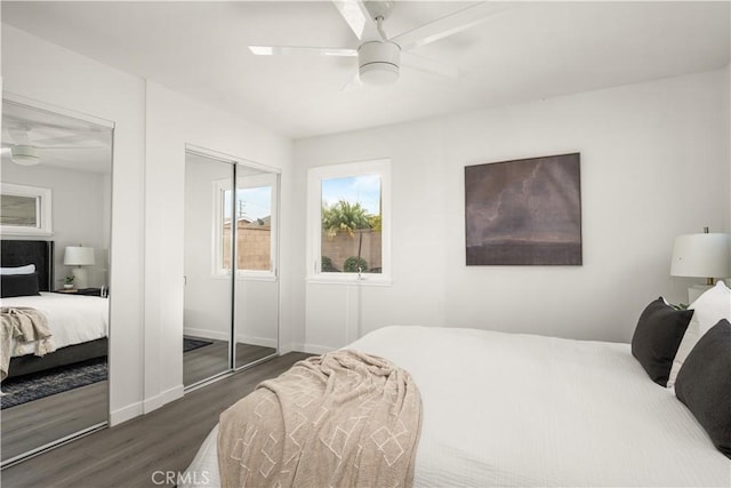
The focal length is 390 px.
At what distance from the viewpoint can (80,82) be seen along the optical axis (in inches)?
104

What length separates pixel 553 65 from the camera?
9.24 ft

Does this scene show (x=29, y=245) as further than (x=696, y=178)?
No

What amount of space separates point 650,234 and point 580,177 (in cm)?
68

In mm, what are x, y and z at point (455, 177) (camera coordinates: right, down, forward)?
(876, -647, 3793)

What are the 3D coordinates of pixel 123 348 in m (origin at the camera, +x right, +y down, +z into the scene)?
(-1.78, 0.76, 2.86)

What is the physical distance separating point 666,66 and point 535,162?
3.55 ft

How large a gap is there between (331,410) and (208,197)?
2.84m

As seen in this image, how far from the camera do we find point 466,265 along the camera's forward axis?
3.71 metres

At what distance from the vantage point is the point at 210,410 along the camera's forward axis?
300 centimetres

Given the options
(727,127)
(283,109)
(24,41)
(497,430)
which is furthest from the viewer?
(283,109)

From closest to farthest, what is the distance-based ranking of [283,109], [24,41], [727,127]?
[24,41] → [727,127] → [283,109]

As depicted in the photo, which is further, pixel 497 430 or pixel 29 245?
pixel 29 245

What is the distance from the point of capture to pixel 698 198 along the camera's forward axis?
291 cm

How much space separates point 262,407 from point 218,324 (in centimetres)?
250

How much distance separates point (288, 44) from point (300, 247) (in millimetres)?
2510

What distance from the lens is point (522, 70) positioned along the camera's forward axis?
2.88 m

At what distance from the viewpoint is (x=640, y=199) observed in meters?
3.08

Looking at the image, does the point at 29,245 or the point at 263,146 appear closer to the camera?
the point at 29,245

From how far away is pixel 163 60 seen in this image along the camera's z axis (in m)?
2.73

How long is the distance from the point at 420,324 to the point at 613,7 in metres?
2.88

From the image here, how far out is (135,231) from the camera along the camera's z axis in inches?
116

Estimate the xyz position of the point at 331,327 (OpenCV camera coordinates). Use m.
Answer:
(-0.38, 0.95, 4.43)
